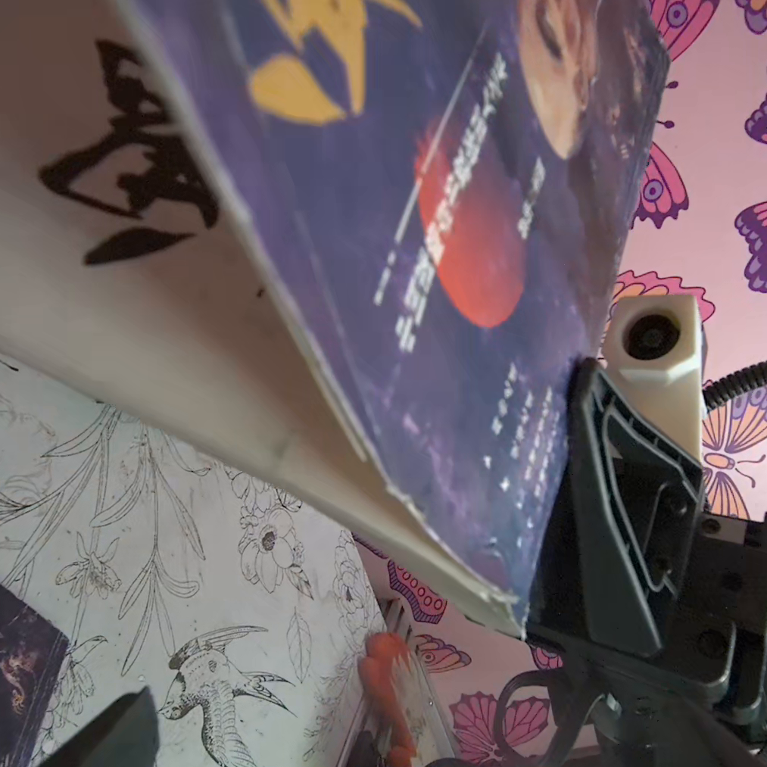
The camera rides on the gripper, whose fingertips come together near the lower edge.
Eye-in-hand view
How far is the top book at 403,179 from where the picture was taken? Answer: approximately 70 mm
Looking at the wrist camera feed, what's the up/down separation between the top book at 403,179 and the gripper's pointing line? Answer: up by 86 mm
